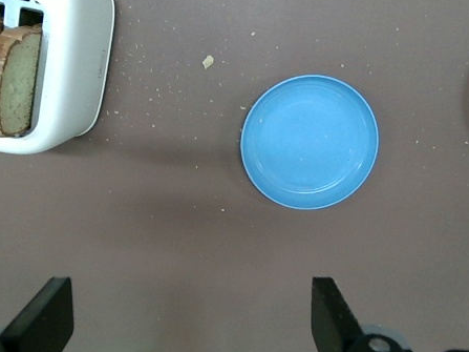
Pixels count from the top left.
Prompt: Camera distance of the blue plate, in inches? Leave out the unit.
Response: 23.8

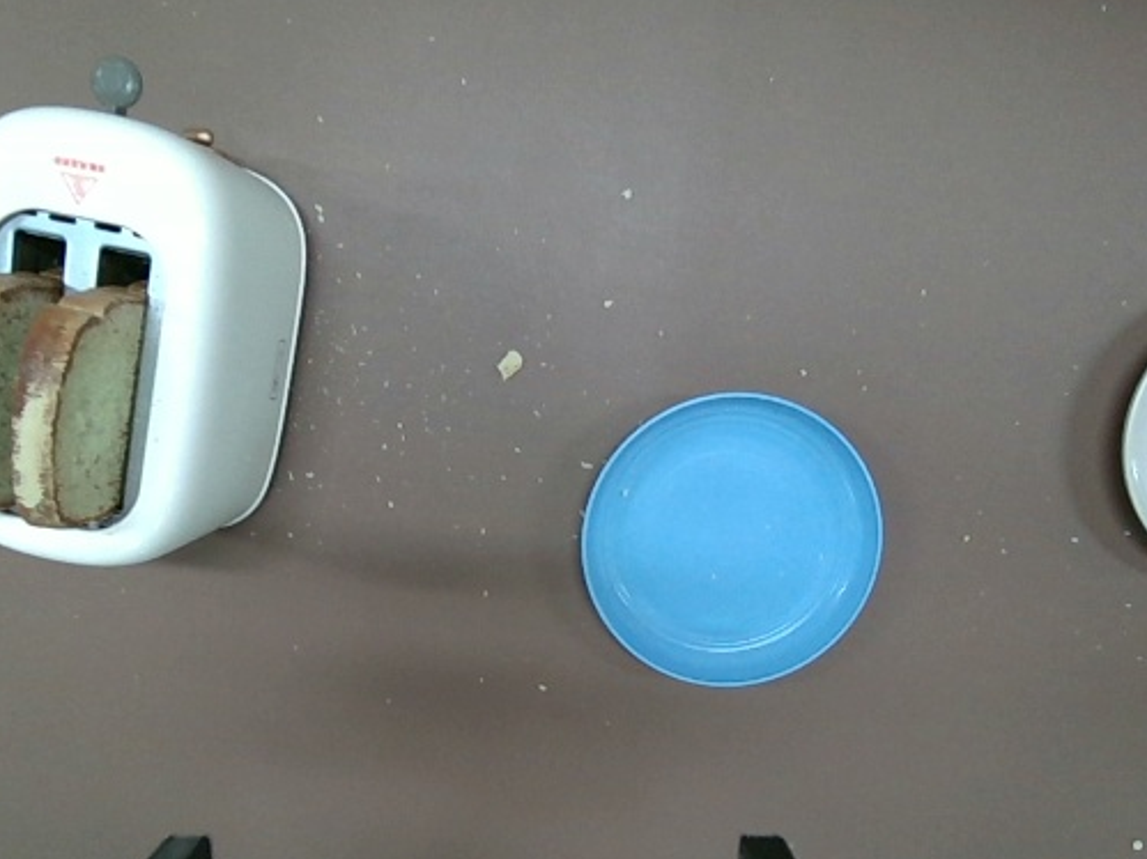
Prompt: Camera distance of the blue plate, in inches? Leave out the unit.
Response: 23.9

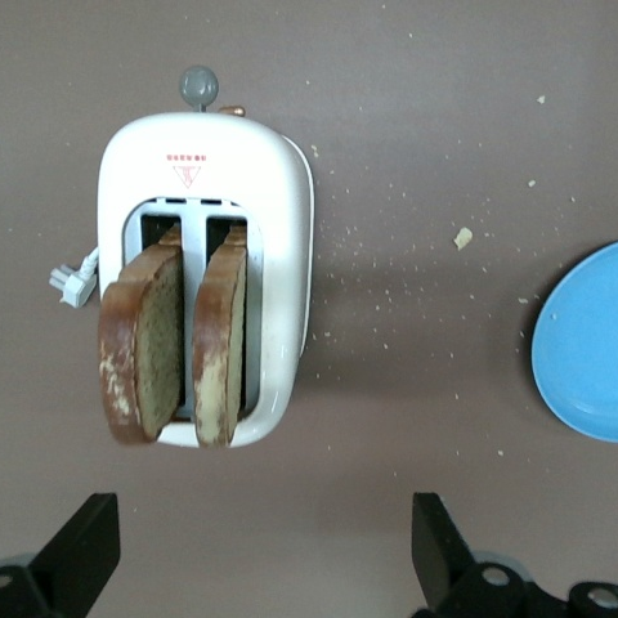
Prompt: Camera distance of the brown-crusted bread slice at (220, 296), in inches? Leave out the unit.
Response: 9.9

